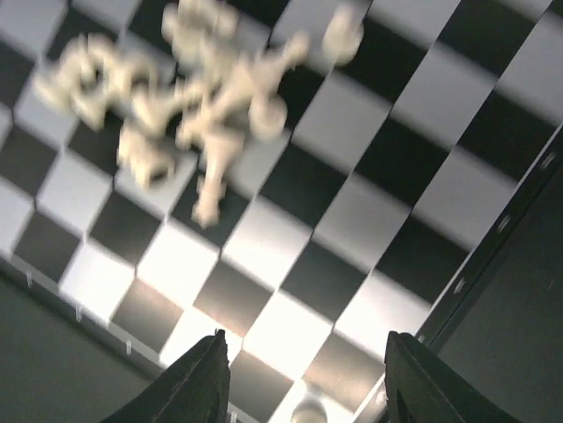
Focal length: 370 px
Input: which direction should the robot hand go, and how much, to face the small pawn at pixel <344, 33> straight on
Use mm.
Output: It needs 16mm right and 78mm up.
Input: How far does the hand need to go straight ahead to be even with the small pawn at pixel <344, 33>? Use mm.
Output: About 107mm.
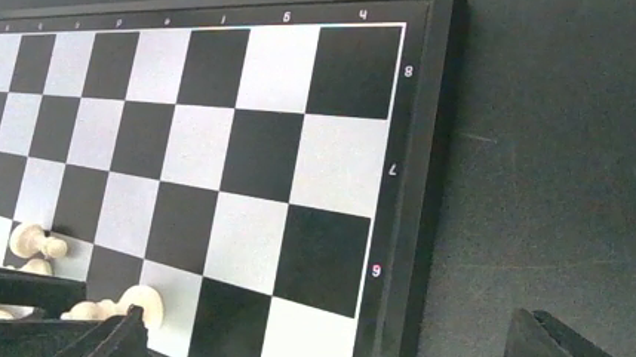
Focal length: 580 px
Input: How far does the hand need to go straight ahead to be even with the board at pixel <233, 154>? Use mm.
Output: About 120mm.
